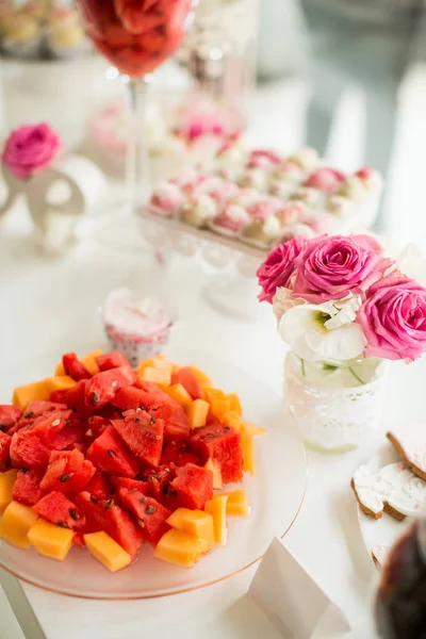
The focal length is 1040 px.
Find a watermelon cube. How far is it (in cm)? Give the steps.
Position in the image: (111, 522)
Edge pixels: (77, 495), (141, 544)
Span in the image = √((141 − 77)² + (544 − 495)²) = 81 px
Real span ≈ 5.6 cm
Depth = focal length × real span / span in the image = 1040 × 5.6 / 81 = 71.9 cm
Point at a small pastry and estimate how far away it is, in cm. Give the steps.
Position in the image: (230, 220)
Edge pixels: (211, 228), (247, 213)
Span in the image = √((247 − 211)² + (228 − 213)²) = 39 px
Real span ≈ 3.7 cm
Depth = focal length × real span / span in the image = 1040 × 3.7 / 39 = 98.7 cm
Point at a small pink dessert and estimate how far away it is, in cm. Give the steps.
Position in the image: (135, 325)
Edge pixels: (108, 296), (160, 351)
Span in the image = √((160 − 108)² + (351 − 296)²) = 76 px
Real span ≈ 6.9 cm
Depth = focal length × real span / span in the image = 1040 × 6.9 / 76 = 94.4 cm
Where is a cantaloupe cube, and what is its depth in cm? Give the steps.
Position in the image: (180, 547)
Edge pixels: (156, 547), (207, 549)
Span in the image = √((207 − 156)² + (549 − 547)²) = 51 px
Real span ≈ 3.5 cm
Depth = focal length × real span / span in the image = 1040 × 3.5 / 51 = 71.4 cm
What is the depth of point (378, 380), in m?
0.82
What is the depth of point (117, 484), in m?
0.75
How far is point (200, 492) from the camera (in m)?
0.74
